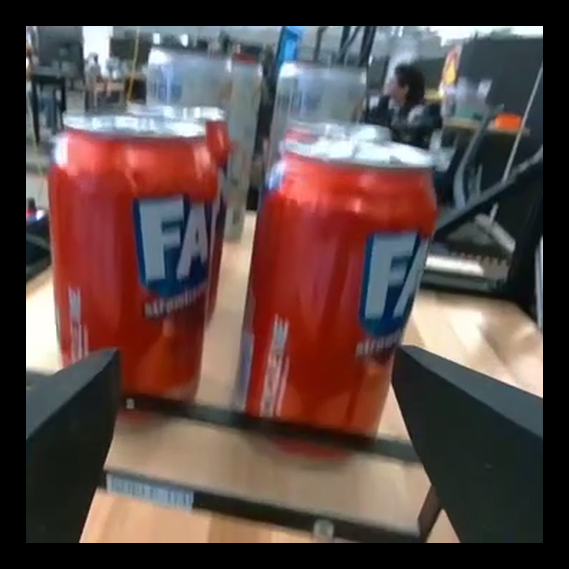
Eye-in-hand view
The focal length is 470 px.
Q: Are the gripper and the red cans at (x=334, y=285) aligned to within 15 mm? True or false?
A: false
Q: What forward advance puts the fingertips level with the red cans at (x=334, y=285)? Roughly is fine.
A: Something like 50 mm.
